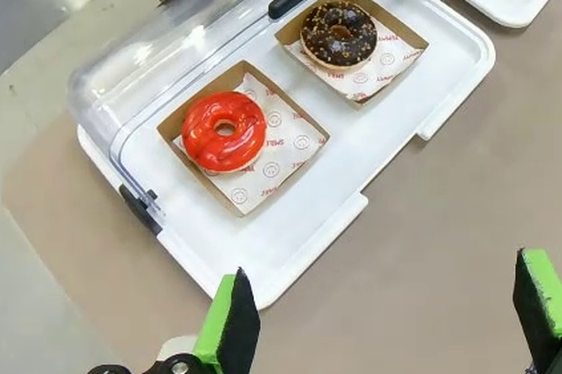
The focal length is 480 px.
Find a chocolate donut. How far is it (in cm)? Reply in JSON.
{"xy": [336, 32], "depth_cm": 57.0}
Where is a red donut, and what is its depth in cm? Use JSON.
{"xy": [227, 150], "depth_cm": 48.2}
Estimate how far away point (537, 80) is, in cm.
61.3
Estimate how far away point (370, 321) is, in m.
0.459
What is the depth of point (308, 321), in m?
0.454
